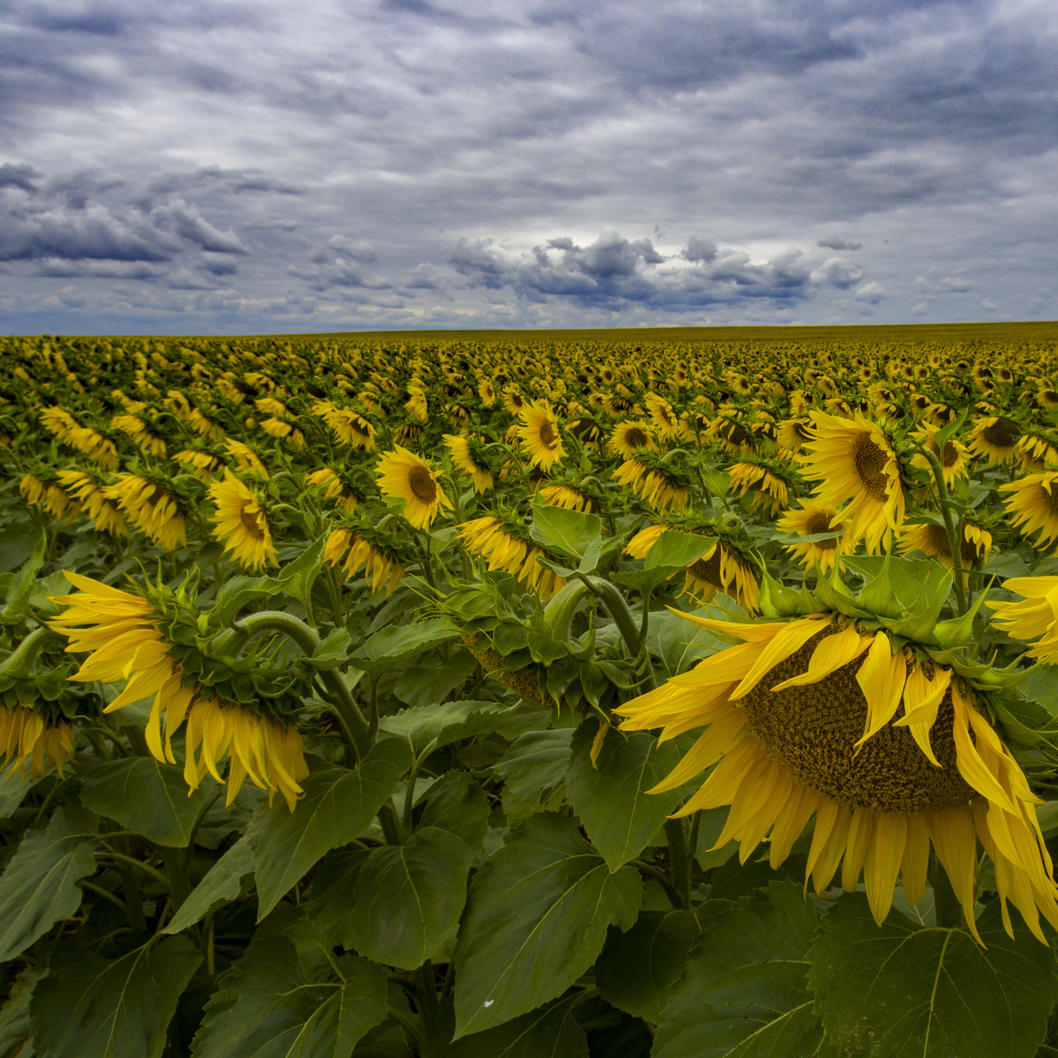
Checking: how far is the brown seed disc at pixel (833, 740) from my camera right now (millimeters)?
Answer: That's 506 mm.
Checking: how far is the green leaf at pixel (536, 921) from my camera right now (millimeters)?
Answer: That's 659 mm.
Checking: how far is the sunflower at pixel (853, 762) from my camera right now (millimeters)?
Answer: That's 508 mm.
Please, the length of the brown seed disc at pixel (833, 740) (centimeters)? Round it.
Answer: My estimate is 14 cm.
